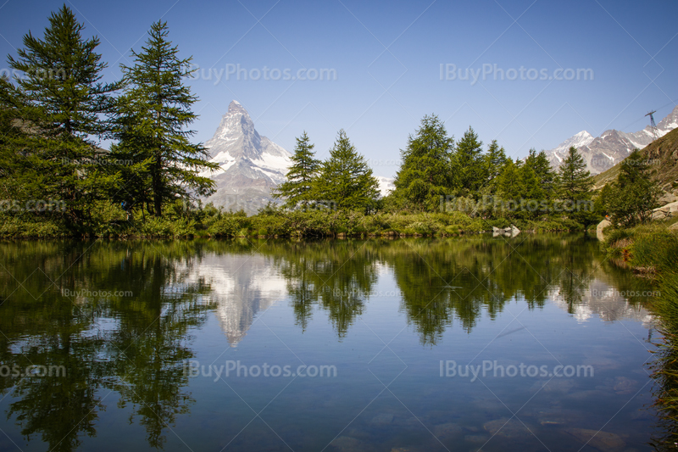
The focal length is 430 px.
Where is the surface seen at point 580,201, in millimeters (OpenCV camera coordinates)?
(37775, -3837, 66812)

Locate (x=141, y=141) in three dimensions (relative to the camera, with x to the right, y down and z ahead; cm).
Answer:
(-1574, -674, 3403)

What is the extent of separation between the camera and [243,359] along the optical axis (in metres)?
6.03

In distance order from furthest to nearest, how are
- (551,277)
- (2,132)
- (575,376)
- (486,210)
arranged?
(486,210) → (2,132) → (551,277) → (575,376)

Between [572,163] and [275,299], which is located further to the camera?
[572,163]

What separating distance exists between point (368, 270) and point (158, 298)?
7760 mm

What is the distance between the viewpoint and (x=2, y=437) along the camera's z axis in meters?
3.83

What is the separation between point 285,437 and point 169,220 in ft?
113

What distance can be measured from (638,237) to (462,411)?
1714cm

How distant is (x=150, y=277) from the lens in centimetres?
1301

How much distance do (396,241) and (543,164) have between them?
4900 centimetres

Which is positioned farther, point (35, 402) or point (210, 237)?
point (210, 237)

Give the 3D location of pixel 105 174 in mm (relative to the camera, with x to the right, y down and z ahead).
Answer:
(-16316, -3613, 29906)

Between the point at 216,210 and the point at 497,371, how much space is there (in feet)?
127

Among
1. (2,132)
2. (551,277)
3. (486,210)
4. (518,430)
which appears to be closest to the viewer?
(518,430)

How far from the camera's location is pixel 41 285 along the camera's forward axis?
1106 centimetres

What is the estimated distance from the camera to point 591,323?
850 centimetres

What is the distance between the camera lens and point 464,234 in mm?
47344

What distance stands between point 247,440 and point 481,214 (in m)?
53.5

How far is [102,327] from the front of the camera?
7.33m

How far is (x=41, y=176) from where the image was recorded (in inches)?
1080

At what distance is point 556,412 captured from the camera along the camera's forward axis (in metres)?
4.64

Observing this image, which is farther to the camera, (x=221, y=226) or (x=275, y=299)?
(x=221, y=226)
